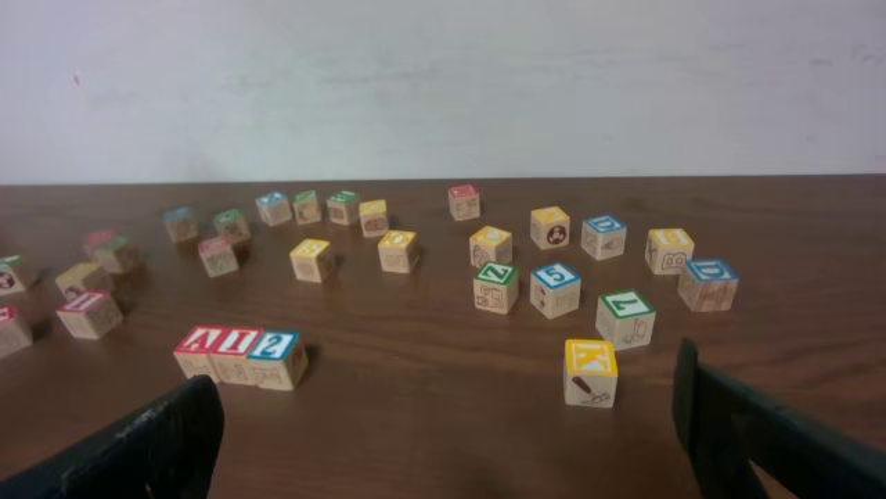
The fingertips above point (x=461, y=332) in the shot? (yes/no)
no
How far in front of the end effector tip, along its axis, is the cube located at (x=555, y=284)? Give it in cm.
24.0cm
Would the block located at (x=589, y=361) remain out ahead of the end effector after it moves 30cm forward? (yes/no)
no
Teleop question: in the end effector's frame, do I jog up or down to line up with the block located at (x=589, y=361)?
down
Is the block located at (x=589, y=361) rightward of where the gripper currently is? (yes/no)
yes
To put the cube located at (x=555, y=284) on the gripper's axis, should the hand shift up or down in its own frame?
down
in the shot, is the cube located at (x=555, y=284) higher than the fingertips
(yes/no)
yes
